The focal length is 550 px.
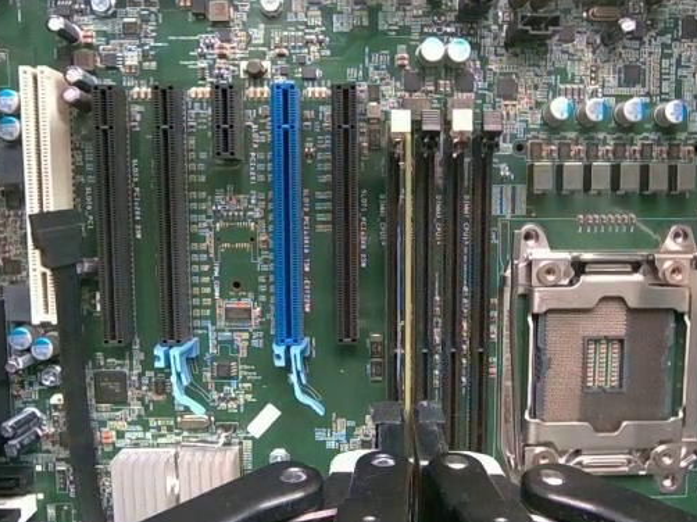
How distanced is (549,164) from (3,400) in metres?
0.21

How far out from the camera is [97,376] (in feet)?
0.67

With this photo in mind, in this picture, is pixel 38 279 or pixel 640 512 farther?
pixel 38 279

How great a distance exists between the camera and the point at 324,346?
0.665 ft

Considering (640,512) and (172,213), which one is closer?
(640,512)

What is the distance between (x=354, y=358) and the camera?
203 mm

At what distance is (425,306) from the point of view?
0.651 feet

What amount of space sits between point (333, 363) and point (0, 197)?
13.3 centimetres

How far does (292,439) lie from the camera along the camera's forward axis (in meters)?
0.21

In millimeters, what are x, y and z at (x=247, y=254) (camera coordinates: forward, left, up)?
(200, 36, 2)

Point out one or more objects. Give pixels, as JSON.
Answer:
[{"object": "ram", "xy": [410, 271]}]

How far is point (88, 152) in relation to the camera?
19.7 cm

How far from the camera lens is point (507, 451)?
20.3 centimetres

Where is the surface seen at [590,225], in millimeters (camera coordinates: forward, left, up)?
(197, -89, 13)

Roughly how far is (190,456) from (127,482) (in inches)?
0.94

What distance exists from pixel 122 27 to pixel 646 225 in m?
0.20

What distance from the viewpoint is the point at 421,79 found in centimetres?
19.3
